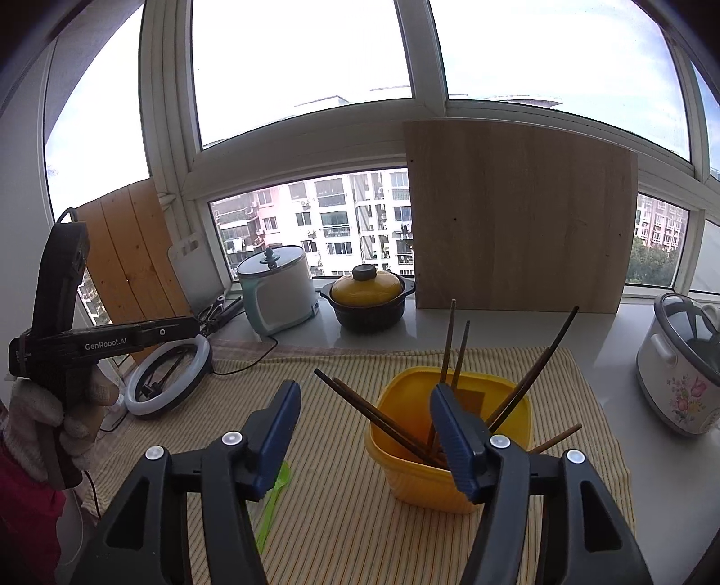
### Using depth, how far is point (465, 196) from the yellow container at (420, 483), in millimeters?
493 millimeters

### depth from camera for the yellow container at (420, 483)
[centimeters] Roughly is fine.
20 centimeters

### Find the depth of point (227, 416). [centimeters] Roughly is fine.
41 centimeters

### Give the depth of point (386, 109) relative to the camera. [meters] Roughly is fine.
0.45 meters

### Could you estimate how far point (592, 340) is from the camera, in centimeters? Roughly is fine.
44 centimeters

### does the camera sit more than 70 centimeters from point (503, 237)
No

